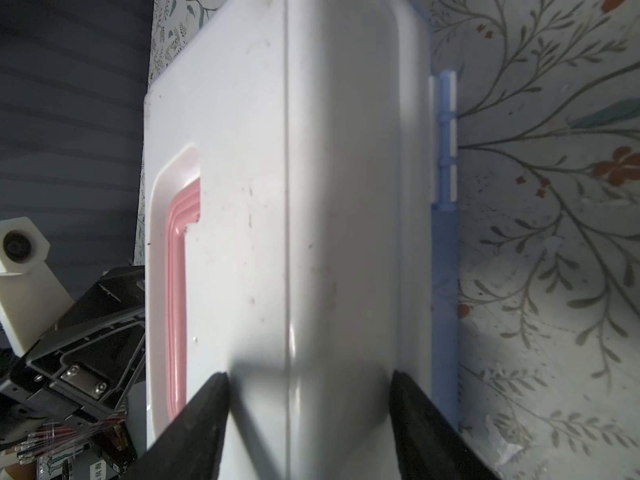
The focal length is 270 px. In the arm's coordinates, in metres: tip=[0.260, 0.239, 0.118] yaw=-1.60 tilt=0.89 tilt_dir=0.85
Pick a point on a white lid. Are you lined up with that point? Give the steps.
White lid: at (252, 166)
Spot straight below the gripper: (308, 387)
Gap right in the picture: about 0.000 m
Gap up in the picture: about 0.069 m
Picture right, in the arm's axes = (cos(yaw), sin(yaw)) = (cos(-1.60), sin(-1.60)) = (-0.029, -1.000)
Picture up, in the arm's axes = (-sin(yaw), cos(yaw)) = (1.000, -0.029)
Move = gap right * picture right + gap up * picture up = 0.000 * (-0.029, -1.000) + 0.069 * (1.000, -0.029) = (0.069, -0.002) m
Target = tip + move = (0.260, 0.239) + (0.069, -0.002) = (0.329, 0.237) m
Length of the move = sqrt(0.069^2 + (-0.002)^2) = 0.069 m
Lined up (within 0.02 m)? 0.069 >= 0.02, so no
